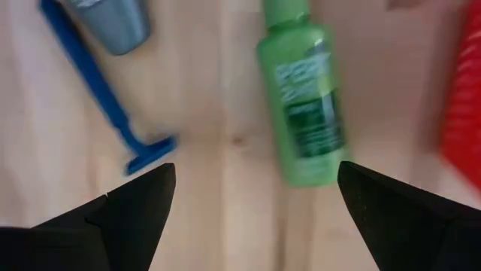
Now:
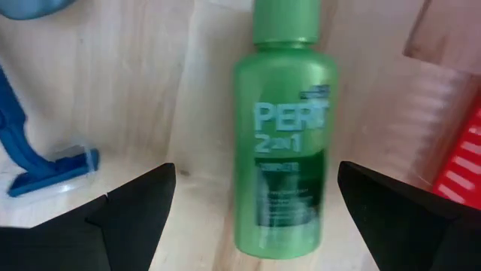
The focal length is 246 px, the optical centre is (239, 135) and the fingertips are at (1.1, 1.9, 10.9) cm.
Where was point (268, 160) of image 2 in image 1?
[293, 105]
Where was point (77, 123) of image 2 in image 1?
[161, 118]
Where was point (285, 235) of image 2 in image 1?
[324, 161]
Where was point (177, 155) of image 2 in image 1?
[231, 127]
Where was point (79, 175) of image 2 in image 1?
[167, 152]
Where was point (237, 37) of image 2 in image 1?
[254, 30]
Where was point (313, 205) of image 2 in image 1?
[339, 133]
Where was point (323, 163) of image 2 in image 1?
[337, 100]
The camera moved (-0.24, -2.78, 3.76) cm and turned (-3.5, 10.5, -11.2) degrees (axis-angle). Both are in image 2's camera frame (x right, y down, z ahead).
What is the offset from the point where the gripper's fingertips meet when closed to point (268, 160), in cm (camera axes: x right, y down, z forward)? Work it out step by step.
In image 1: (293, 105)
Lens distortion: small
Without the rotation = (293, 105) rotated by (3.5, -10.5, 11.2) degrees = (254, 97)
Disparity in y = 97 - 160 = -63 px
Pixels from centre = 97 - 135 = -38 px
Depth = (focal length * move down - pixels from centre * move ahead) / disparity = (246 * (-2.78) - (-38) * 3.76) / (-63) = (-683.88 - (-142.88)) / (-63) = -541 / (-63) = 8.6 cm
Right of the camera = (x - centre x) * depth / focal length = (268 - 239) * 8.6 / 246 = 1.0 cm
Down from the camera = (y - centre y) * depth / focal length = (160 - 135) * 8.6 / 246 = 0.9 cm
Offset = (right, down, depth) - fingertips = (1.0, 0.9, 8.6) - (1.1, 1.9, 10.9) = (-0.1, -1.0, -2.3) cm
Between the fingers? maybe
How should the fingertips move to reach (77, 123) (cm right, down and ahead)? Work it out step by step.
In image 1: (161, 118)
Lens distortion: small
Without the rotation = (161, 118) rotated by (3.5, -10.5, 11.2) degrees = (114, 80)
Disparity in y = 80 - 123 = -43 px
Pixels from centre = 80 - 135 = -55 px
Depth = (focal length * move down - pixels from centre * move ahead) / disparity = (246 * (-2.78) - (-55) * 3.76) / (-43) = (-683.88 - (-206.8)) / (-43) = -477.08 / (-43) = 11.1 cm
Right of the camera = (x - centre x) * depth / focal length = (77 - 239) * 11.1 / 246 = -7.3 cm
Down from the camera = (y - centre y) * depth / focal length = (123 - 135) * 11.1 / 246 = -0.5 cm
Offset = (right, down, depth) - fingertips = (-7.3, -0.5, 11.1) - (1.1, 1.9, 10.9) = (-8.4, -2.4, 0.2) cm
Between the fingers? no
